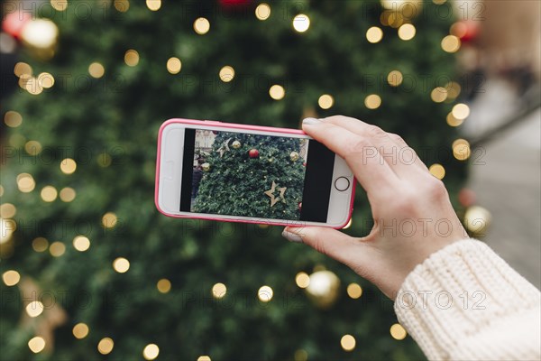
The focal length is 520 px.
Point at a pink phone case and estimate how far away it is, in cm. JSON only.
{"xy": [233, 127], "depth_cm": 35.9}
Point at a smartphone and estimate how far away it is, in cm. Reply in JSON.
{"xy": [250, 175], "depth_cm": 37.0}
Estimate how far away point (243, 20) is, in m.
0.463
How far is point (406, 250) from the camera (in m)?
0.299
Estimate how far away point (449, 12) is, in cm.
53.5
